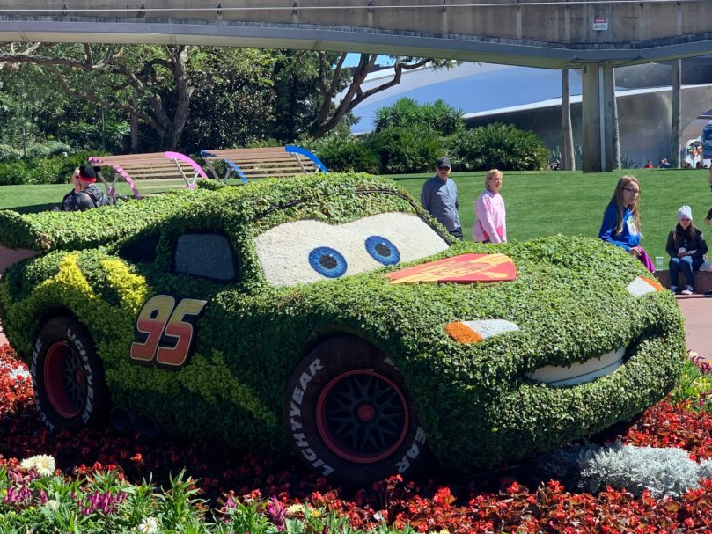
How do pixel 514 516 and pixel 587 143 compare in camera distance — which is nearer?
pixel 514 516

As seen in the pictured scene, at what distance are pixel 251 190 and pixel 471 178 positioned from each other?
20889 mm

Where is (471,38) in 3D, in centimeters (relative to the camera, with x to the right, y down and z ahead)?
(279, -554, 2663)

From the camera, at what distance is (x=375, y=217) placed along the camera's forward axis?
6972mm

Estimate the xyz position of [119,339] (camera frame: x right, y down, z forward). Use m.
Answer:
(-1.43, 0.43, 6.58)

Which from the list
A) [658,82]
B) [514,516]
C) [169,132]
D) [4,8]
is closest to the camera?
[514,516]

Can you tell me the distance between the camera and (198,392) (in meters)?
6.21

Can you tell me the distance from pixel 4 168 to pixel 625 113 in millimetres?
42774

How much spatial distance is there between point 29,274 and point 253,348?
2106 mm

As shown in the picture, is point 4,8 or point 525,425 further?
point 4,8

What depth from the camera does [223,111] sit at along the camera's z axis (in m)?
48.7

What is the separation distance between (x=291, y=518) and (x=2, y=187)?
27503mm

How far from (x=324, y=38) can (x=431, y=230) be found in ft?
63.5

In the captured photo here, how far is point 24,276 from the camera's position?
7.27 meters

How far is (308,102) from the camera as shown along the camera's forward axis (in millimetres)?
49829

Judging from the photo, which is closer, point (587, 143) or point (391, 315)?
point (391, 315)

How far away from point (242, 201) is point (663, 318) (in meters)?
2.52

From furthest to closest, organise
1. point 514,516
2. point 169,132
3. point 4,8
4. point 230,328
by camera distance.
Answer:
1. point 169,132
2. point 4,8
3. point 230,328
4. point 514,516

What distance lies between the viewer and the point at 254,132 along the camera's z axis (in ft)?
160

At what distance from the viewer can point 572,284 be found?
605 centimetres

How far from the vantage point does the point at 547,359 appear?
5387 mm

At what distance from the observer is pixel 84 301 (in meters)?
6.76

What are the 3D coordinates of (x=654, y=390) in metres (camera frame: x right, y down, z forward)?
(1.65, 0.68, 6.04)
